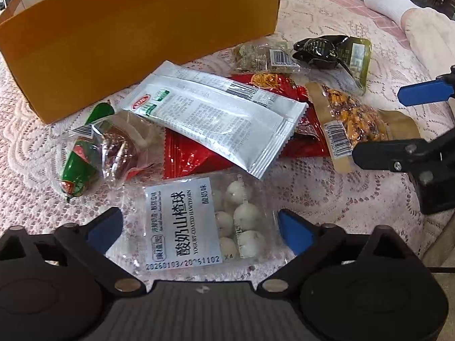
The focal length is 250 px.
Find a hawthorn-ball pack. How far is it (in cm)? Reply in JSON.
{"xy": [201, 224], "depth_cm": 13.6}
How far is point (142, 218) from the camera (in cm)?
15.8
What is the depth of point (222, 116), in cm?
15.9
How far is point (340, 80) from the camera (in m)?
0.23
